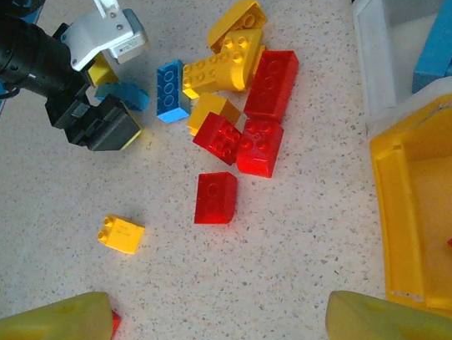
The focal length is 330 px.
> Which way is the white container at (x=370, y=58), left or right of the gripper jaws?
That's right.
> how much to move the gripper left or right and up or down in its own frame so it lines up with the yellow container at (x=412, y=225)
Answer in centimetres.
The alignment correction needed for the yellow container at (x=412, y=225) in the gripper frame is 11.9 cm to the right and 3.6 cm down.
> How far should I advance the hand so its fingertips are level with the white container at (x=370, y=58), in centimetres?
Still 19.1 cm.
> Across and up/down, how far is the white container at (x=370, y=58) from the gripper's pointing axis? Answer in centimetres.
The in-plane displacement from the gripper axis to the white container at (x=370, y=58) amounts to 11.5 cm to the right and 5.1 cm up.
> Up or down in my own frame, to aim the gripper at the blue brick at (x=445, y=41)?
To aim directly at the blue brick at (x=445, y=41), the end effector must shift, in its own frame, up.
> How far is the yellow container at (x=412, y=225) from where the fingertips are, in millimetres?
159 mm in a straight line.
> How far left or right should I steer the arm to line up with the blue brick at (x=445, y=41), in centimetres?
Roughly 15.7 cm to the right for the blue brick at (x=445, y=41).
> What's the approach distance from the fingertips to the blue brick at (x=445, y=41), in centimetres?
The blue brick at (x=445, y=41) is 17.5 cm ahead.
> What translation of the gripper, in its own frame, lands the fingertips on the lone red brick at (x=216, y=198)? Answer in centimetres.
In the tool frame, the offset from the fingertips to the lone red brick at (x=216, y=198) is 0.1 cm to the right, 6.8 cm down and 19.2 cm forward.
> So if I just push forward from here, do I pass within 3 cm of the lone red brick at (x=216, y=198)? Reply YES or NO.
NO
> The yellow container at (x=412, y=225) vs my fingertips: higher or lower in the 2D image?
In the 2D image, the yellow container at (x=412, y=225) appears higher than the fingertips.
